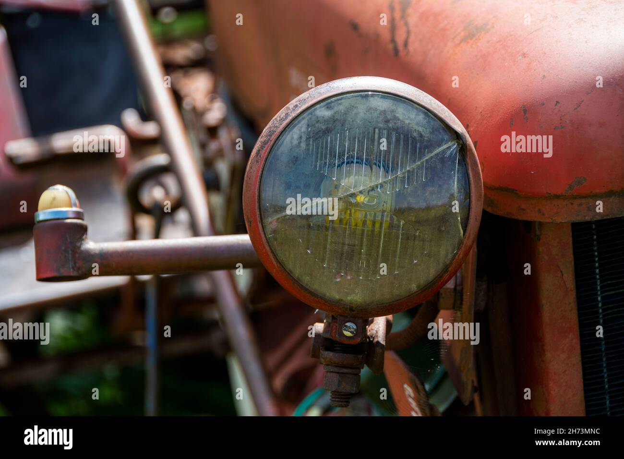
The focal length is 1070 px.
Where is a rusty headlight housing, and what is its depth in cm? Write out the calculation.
Location: (363, 197)
Edges: (297, 296), (428, 95)
Span in the image = √((428 − 297)² + (296 − 95)²) = 240 px
Physical span ≈ 16.2 cm
Depth = focal length × physical span ÷ span in the image = 1070 × 16.2 ÷ 240 = 72.2 cm
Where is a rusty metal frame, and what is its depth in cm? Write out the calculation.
Location: (276, 132)
Edges: (245, 209), (476, 164)
Span in the image = √((476 − 245)² + (209 − 164)²) = 235 px
Physical span ≈ 16.3 cm
Depth = focal length × physical span ÷ span in the image = 1070 × 16.3 ÷ 235 = 74.2 cm
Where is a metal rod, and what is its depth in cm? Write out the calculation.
Location: (170, 255)
Edges: (80, 258), (255, 251)
Span in the image = √((255 − 80)² + (258 − 251)²) = 175 px
Physical span ≈ 14.5 cm
Depth = focal length × physical span ÷ span in the image = 1070 × 14.5 ÷ 175 = 88.7 cm
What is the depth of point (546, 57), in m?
0.78
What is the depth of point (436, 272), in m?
0.72
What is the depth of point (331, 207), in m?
0.71
